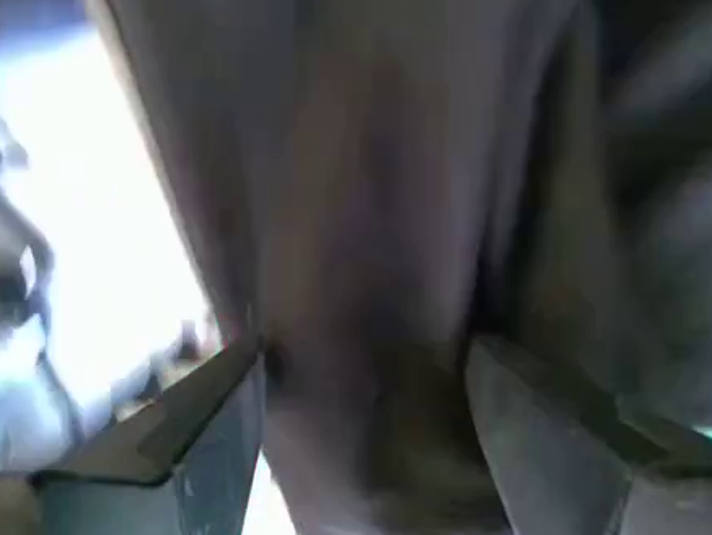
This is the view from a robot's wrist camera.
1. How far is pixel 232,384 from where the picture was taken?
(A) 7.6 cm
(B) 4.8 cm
A
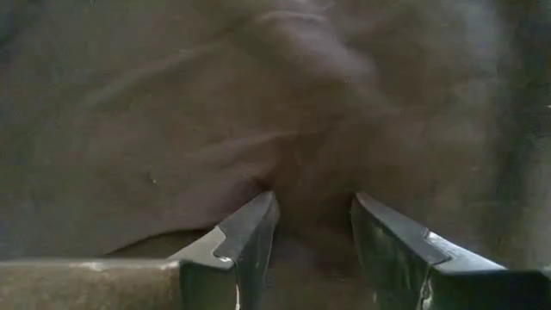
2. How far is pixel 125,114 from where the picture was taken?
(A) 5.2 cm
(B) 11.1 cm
B
